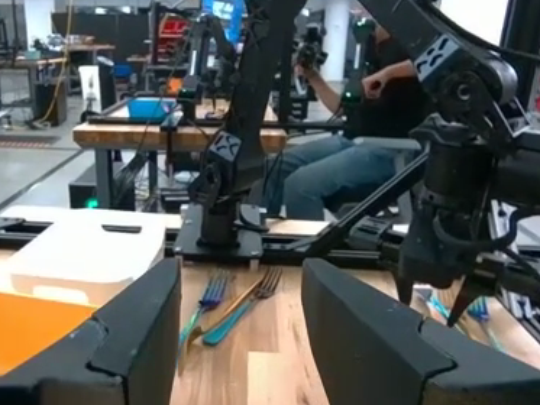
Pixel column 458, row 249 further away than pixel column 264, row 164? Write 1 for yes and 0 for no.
0
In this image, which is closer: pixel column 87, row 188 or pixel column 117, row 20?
pixel column 87, row 188
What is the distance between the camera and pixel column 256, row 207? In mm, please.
802 millimetres
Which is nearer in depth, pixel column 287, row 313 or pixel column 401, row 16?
pixel column 401, row 16
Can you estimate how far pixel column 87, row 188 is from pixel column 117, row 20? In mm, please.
3457 millimetres
